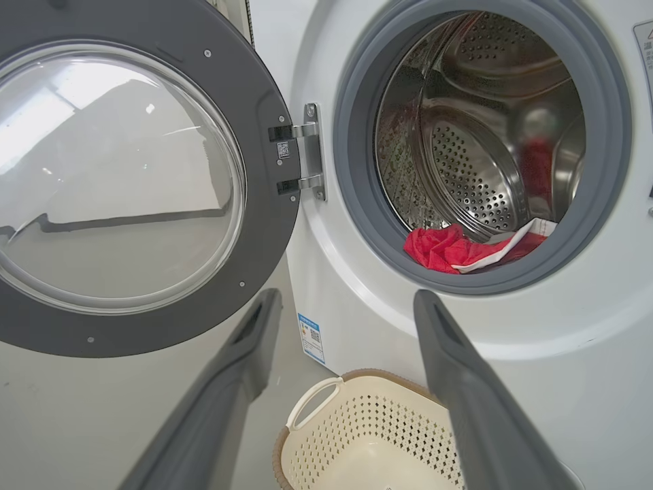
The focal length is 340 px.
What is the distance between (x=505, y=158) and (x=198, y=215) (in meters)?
0.591

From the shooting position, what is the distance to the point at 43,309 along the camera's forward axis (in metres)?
0.388

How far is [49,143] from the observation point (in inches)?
13.72

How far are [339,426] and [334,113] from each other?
1.609 feet

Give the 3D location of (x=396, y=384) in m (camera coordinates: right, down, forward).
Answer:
(0.112, 0.224, 0.515)

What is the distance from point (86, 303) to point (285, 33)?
1.424ft

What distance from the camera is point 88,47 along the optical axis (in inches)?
13.65

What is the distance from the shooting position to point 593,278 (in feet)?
1.014

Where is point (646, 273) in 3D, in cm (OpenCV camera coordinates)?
(28.1, 2.5, 27.5)

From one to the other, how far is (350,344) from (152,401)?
0.460 metres

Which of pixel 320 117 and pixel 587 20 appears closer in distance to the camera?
pixel 587 20

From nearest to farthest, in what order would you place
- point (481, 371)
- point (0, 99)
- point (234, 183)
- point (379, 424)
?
point (481, 371), point (0, 99), point (234, 183), point (379, 424)

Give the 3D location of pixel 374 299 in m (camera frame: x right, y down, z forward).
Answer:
(0.077, 0.088, 0.537)

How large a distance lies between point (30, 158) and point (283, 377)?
589 mm

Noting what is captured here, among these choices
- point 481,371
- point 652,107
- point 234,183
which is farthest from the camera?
point 234,183

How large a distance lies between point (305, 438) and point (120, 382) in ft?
1.728

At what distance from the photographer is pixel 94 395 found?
720 mm

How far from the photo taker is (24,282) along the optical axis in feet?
1.219

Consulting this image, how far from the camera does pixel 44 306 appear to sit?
1.268ft

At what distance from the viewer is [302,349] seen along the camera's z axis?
0.808 metres

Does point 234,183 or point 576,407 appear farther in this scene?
point 234,183

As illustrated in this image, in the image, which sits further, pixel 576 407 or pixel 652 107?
pixel 576 407

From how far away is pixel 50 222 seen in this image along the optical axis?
1.210ft
